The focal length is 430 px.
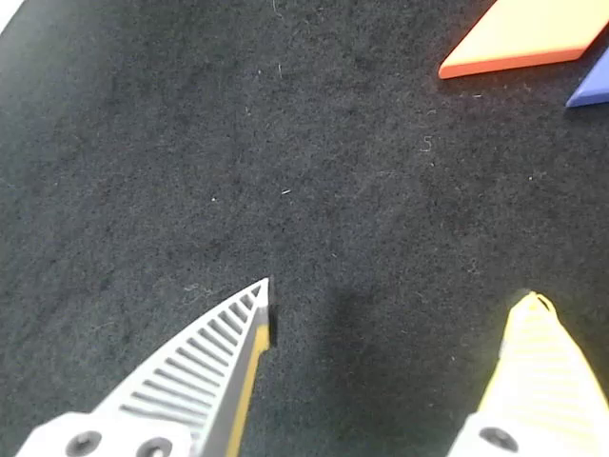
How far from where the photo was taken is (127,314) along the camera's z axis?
0.508 ft

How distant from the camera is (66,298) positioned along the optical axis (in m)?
0.159

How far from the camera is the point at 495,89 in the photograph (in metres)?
0.157

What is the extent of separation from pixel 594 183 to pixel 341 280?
9.0cm

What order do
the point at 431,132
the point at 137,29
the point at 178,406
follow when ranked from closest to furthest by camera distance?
the point at 178,406
the point at 431,132
the point at 137,29

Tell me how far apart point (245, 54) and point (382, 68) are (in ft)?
0.177

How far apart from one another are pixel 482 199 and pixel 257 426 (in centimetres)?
10.6

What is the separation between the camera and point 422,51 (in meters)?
0.164

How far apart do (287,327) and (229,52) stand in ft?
0.361

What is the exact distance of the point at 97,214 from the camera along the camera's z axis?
0.542 ft

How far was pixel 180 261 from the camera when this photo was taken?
0.515ft

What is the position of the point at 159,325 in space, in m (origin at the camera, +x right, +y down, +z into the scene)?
(-0.047, 0.036, 0.152)

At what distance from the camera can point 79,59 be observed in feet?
0.600

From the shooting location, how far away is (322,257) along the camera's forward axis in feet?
0.494

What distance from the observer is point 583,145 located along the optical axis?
5.82 inches

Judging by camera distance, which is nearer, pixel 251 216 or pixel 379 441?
pixel 379 441

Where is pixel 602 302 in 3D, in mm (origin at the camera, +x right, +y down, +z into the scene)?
(97, 25, 136)

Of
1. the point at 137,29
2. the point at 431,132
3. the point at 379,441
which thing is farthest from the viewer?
the point at 137,29

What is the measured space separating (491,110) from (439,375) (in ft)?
0.305

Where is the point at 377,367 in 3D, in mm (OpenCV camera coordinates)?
(27, 47, 140)

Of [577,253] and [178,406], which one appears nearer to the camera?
[178,406]

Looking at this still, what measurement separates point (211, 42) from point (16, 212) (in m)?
0.102

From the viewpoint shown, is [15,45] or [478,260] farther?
[15,45]
